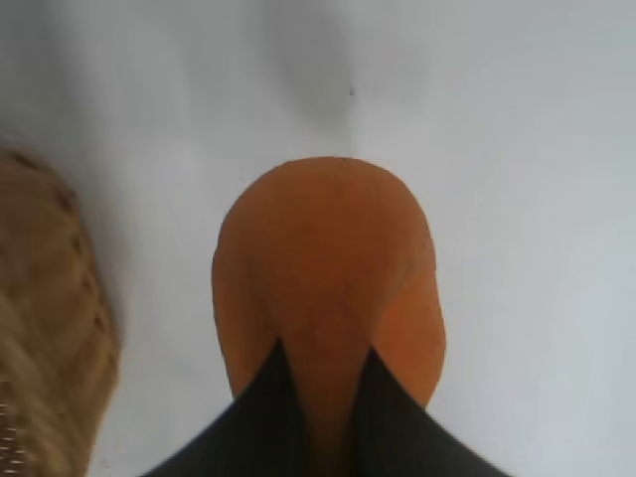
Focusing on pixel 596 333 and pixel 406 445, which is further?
pixel 596 333

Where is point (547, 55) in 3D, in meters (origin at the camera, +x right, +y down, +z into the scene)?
(0.098, -0.075, 0.223)

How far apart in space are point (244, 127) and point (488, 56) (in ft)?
0.386

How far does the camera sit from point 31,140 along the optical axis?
0.895 feet

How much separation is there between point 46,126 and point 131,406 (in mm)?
170

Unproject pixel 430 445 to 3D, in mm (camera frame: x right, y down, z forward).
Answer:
(15, 31, 72)

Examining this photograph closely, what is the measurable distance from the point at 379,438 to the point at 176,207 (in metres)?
0.219

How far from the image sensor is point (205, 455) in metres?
0.068

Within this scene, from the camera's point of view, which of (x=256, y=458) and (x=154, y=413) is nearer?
(x=256, y=458)

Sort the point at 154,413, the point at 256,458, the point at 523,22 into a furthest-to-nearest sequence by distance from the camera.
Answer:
the point at 154,413 > the point at 523,22 > the point at 256,458

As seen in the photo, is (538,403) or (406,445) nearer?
(406,445)

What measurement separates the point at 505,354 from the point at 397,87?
145mm

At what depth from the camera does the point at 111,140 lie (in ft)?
0.872

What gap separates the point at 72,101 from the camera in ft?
0.862

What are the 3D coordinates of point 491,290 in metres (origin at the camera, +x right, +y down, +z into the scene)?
(0.085, 0.032, 0.255)

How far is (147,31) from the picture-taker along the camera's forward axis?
24.6cm

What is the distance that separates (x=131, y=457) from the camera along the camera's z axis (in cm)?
32.2

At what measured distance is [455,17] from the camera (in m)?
0.224

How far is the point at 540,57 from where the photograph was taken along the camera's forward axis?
22.3 centimetres

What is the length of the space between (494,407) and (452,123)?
0.150 meters

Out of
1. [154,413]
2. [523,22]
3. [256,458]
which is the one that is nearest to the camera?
[256,458]

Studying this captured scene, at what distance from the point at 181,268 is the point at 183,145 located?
6.8cm

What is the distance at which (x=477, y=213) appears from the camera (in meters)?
0.246
